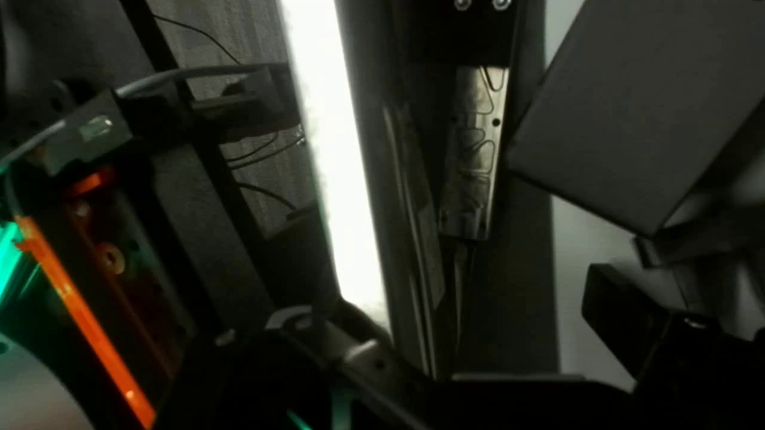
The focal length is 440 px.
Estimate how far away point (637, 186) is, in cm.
11.2
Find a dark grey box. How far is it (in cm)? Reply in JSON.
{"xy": [633, 114], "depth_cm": 10.8}
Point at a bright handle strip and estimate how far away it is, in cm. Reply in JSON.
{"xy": [340, 154], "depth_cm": 11.7}
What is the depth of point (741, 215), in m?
0.141
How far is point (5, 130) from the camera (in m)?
0.226
